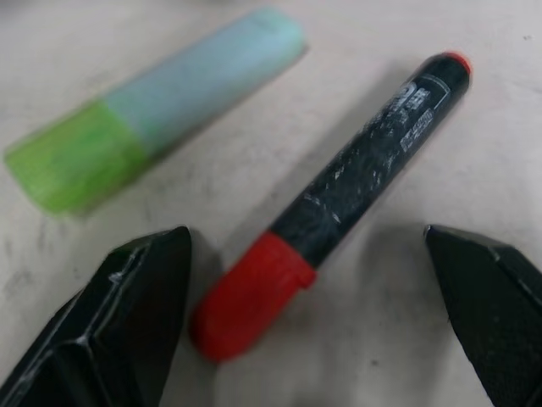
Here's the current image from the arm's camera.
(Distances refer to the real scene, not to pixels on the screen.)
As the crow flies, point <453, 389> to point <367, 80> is 4 in.
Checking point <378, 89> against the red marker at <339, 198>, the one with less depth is the red marker at <339, 198>.
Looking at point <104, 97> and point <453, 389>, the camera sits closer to point <453, 389>.
